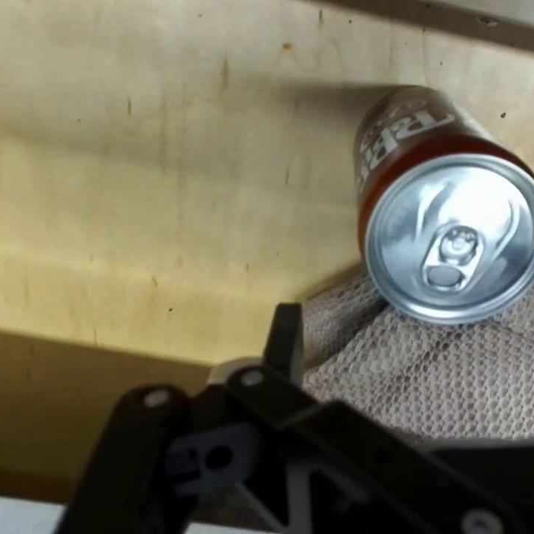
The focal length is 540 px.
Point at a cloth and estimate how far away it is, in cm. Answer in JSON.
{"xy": [495, 377], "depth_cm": 24.2}
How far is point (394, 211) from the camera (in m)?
0.147
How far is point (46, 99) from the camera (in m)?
0.236
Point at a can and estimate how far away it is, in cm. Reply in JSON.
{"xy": [455, 213], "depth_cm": 14.6}
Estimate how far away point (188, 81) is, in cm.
23.2
